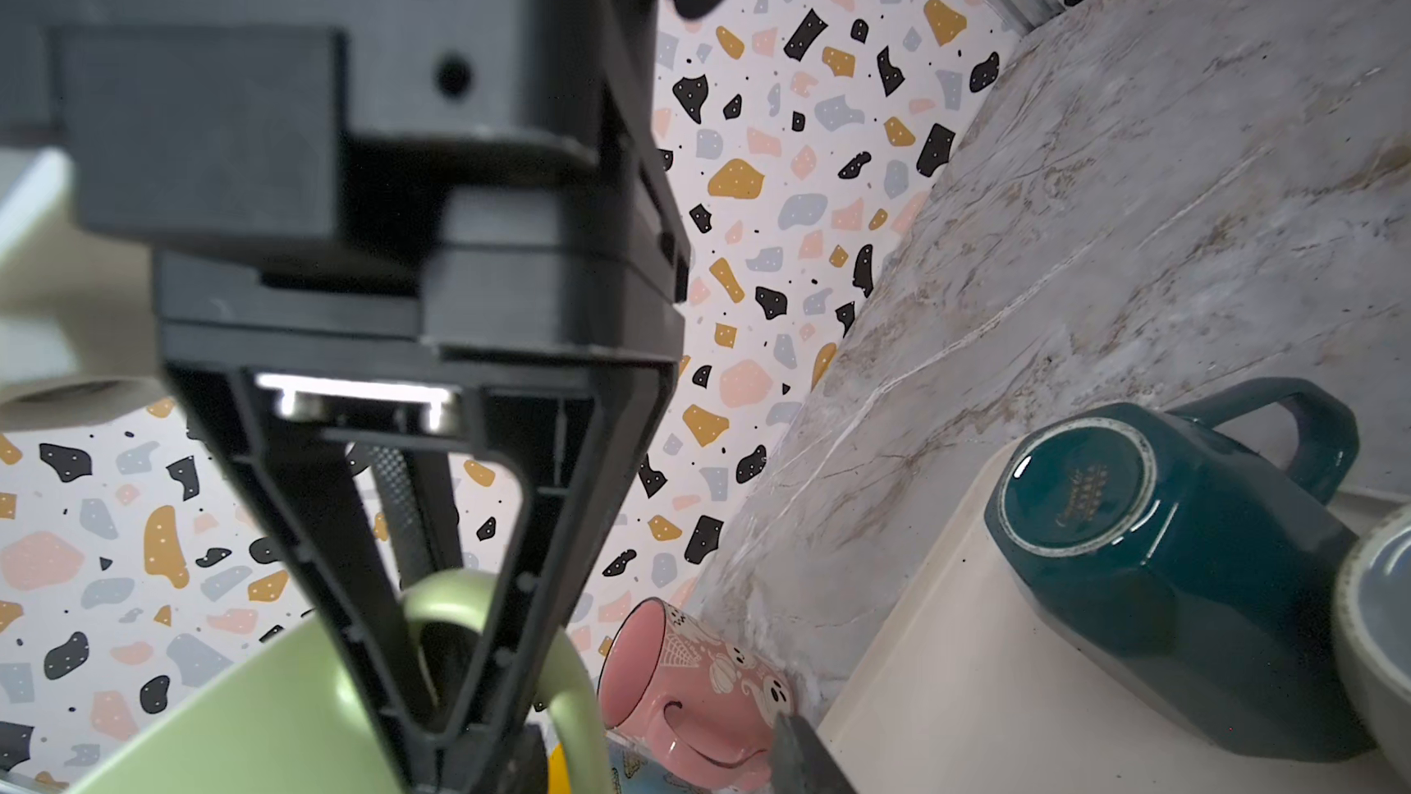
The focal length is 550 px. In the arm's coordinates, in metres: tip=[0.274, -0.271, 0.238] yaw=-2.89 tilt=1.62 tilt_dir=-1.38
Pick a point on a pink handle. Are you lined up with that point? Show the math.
Pink handle: at (675, 753)
Going straight down, the gripper lands at: (652, 758)
Gap right in the picture ≈ -0.144 m (measured parallel to the ground, though from here the point appears right of the landing spot)
Gap up in the picture ≈ 0.157 m
Picture right, in the arm's axes = (cos(yaw), sin(yaw)) = (cos(-2.89), sin(-2.89)) = (-0.969, -0.249)
Picture up, in the arm's axes = (-sin(yaw), cos(yaw)) = (0.249, -0.969)
Move = gap right * picture right + gap up * picture up = -0.144 * (-0.969, -0.249) + 0.157 * (0.249, -0.969) = (0.179, -0.116) m
Goal = tip + move = (0.274, -0.271) + (0.179, -0.116) = (0.453, -0.387) m
Distance to move = sqrt(0.179^2 + (-0.116)^2) = 0.213 m
Lined up (within 0.02 m)? 0.213 >= 0.02, so no
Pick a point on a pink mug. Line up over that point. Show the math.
Pink mug: at (691, 695)
Going straight down, the gripper lands at: (652, 758)
Gap right in the picture ≈ -0.140 m (measured parallel to the ground, though from here the point appears right of the landing spot)
Gap up in the picture ≈ 0.199 m
Picture right, in the arm's axes = (cos(yaw), sin(yaw)) = (cos(-2.89), sin(-2.89)) = (-0.969, -0.249)
Picture up, in the arm's axes = (-sin(yaw), cos(yaw)) = (0.249, -0.969)
Move = gap right * picture right + gap up * picture up = -0.140 * (-0.969, -0.249) + 0.199 * (0.249, -0.969) = (0.185, -0.158) m
Goal = tip + move = (0.274, -0.271) + (0.185, -0.158) = (0.459, -0.429) m
Distance to move = sqrt(0.185^2 + (-0.158)^2) = 0.243 m
Lined up already (within 0.02 m)? 0.243 >= 0.02, so no
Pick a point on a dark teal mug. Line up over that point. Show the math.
Dark teal mug: at (1172, 548)
Going straight down, the gripper lands at: (652, 758)
Gap right in the picture ≈ 0.084 m
Gap up in the picture ≈ 0.059 m
Picture right, in the arm's axes = (cos(yaw), sin(yaw)) = (cos(-2.89), sin(-2.89)) = (-0.969, -0.249)
Picture up, in the arm's axes = (-sin(yaw), cos(yaw)) = (0.249, -0.969)
Move = gap right * picture right + gap up * picture up = 0.084 * (-0.969, -0.249) + 0.059 * (0.249, -0.969) = (-0.067, -0.078) m
Goal = tip + move = (0.274, -0.271) + (-0.067, -0.078) = (0.207, -0.349) m
Distance to move = sqrt((-0.067)^2 + (-0.078)^2) = 0.103 m
Lined up already (within 0.02 m)? 0.103 >= 0.02, so no
